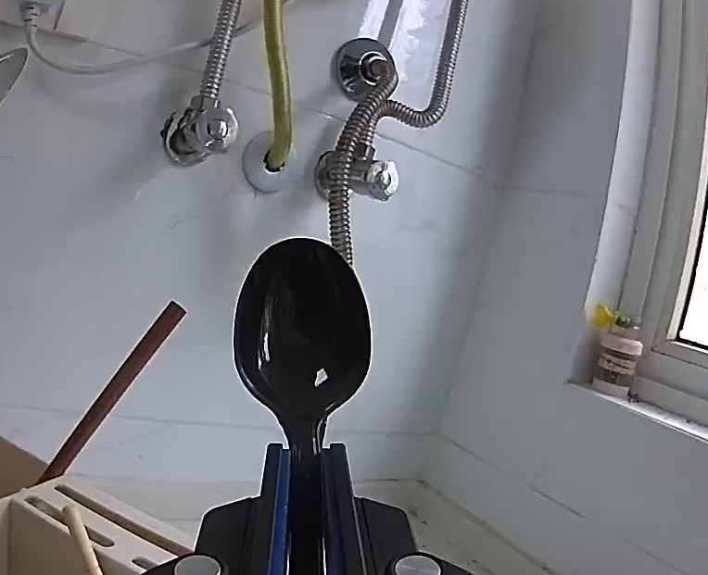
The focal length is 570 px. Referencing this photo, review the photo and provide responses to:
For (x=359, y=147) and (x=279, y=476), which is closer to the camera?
(x=279, y=476)

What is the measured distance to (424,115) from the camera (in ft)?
1.633

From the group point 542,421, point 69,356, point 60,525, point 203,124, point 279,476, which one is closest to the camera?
point 279,476

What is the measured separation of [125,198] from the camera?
1.404 feet

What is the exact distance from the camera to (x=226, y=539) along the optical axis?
87 mm

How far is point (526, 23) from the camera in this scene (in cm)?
62.8

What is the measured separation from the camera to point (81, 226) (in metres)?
0.412

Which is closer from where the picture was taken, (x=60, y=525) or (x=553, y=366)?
(x=60, y=525)

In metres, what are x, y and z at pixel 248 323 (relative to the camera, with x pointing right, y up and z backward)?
(-0.024, -0.008, -0.130)

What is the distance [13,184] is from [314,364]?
14.37 inches

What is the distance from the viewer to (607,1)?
0.546 m

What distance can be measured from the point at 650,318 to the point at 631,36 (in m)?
0.303

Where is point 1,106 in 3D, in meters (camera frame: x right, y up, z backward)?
(-0.264, 0.144, -0.359)

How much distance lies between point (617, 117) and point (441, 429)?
1.333 feet

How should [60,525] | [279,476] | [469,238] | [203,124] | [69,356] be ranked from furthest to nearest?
[469,238], [69,356], [203,124], [60,525], [279,476]

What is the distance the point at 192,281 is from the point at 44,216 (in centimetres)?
13.8

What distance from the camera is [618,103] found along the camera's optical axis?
0.529 metres

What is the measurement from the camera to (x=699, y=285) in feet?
1.731

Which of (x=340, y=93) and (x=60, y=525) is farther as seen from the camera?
(x=340, y=93)

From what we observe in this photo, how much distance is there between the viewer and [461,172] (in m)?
0.609

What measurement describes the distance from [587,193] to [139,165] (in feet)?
1.413

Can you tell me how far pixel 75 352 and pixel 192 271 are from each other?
0.397ft

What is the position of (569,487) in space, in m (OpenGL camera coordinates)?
(0.214, -0.191, -0.505)
